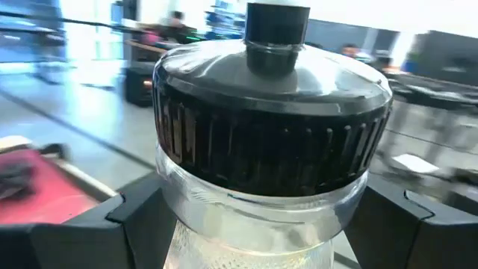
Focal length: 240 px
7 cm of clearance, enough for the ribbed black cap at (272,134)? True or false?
True
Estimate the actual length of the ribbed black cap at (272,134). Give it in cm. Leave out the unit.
6.1
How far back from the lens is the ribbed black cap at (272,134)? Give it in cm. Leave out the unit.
5.6
